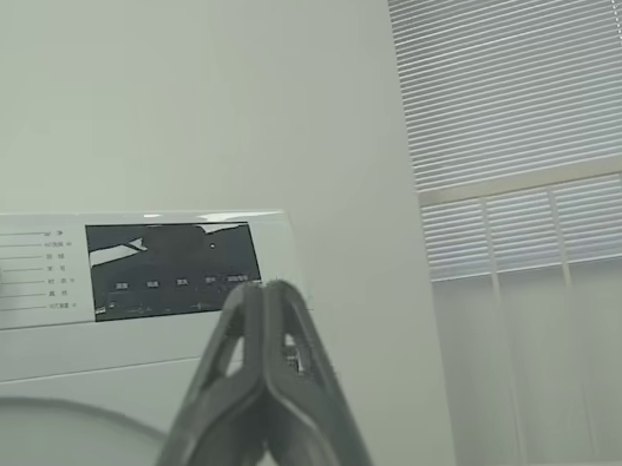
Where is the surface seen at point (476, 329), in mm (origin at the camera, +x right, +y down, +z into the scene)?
(522, 310, 1869)

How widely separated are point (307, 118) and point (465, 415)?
1.153m

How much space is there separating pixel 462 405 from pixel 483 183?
709 millimetres

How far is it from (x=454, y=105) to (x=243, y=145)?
3.069 ft

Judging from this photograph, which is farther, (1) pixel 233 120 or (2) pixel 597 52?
(2) pixel 597 52

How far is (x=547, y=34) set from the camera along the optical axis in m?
1.791

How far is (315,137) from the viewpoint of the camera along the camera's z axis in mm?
1252

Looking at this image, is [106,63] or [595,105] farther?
[595,105]

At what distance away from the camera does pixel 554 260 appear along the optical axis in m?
1.780

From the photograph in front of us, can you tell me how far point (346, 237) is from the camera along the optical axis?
125.5cm

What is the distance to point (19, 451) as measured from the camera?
0.418 metres

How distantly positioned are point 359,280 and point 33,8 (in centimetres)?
81.5

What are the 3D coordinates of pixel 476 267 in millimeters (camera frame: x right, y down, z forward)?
(514, 109, 1855)

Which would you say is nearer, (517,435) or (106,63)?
(106,63)

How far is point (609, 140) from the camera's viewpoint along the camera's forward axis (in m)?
1.732

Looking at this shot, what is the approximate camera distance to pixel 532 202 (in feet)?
5.897

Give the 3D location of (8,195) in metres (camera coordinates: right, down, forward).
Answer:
(-0.497, -0.063, 0.923)

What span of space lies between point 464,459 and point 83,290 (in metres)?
1.693

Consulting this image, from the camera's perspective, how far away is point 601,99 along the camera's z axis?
5.725 ft

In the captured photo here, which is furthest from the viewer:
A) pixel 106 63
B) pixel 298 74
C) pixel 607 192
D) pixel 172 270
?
pixel 607 192

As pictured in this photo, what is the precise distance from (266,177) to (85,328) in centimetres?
75.9

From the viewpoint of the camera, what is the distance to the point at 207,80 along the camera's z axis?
1146mm

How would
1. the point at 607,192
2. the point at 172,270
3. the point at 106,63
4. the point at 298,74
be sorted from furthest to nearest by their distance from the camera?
1. the point at 607,192
2. the point at 298,74
3. the point at 106,63
4. the point at 172,270
